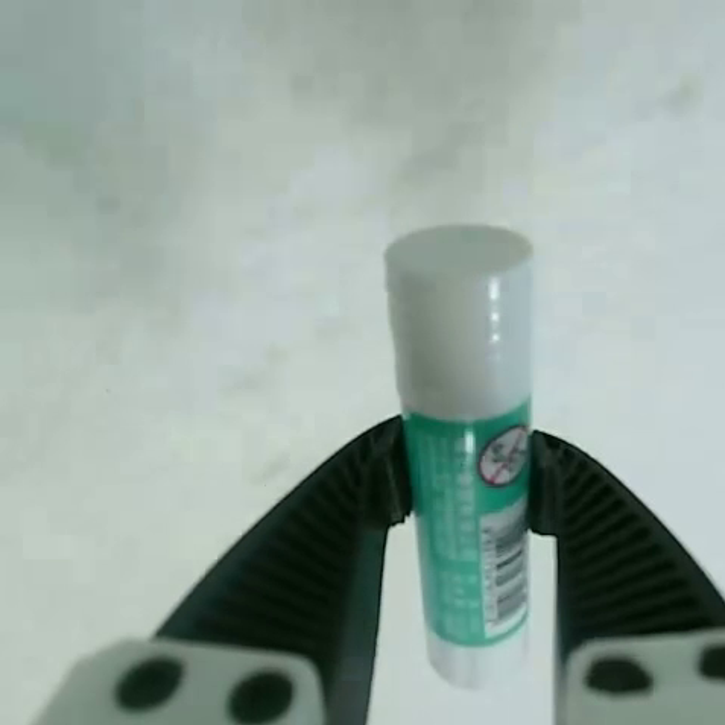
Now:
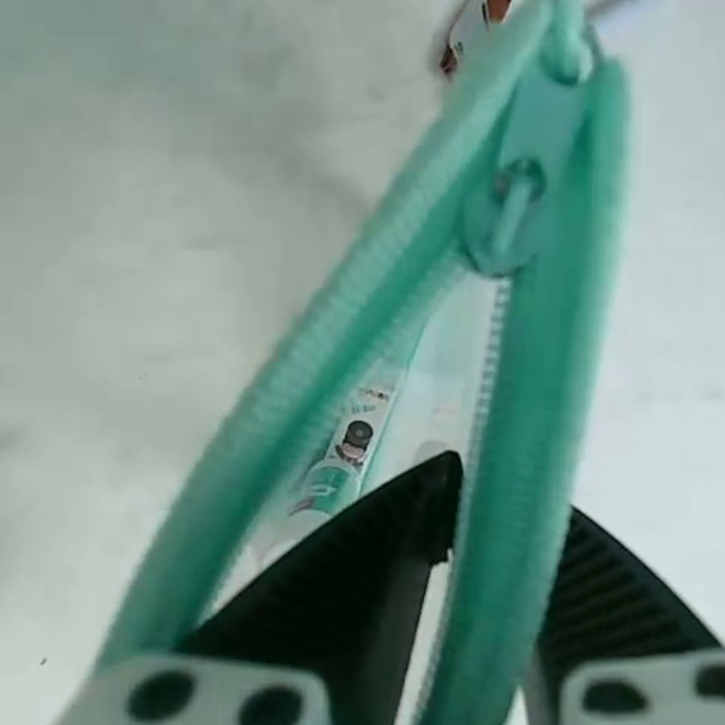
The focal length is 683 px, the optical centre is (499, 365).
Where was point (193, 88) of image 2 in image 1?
out of view
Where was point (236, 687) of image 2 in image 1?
on the gripper
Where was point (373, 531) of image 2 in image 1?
on the gripper
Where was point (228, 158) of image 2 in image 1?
out of view
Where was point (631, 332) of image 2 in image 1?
out of view
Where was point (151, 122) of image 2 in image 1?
out of view
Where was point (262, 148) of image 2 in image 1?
out of view
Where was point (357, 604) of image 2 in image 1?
on the gripper
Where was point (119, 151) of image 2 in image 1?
out of view
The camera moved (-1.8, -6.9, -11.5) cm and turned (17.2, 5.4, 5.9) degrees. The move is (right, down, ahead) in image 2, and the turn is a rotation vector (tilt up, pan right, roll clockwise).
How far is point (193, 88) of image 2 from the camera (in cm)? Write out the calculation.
Same point in image 1: out of view, so can't triangulate
Estimated depth ≈ 23.6 cm
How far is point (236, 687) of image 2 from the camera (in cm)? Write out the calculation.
Same point in image 1: it moves with the camera, so can't triangulate
Estimated depth ≈ 7.3 cm
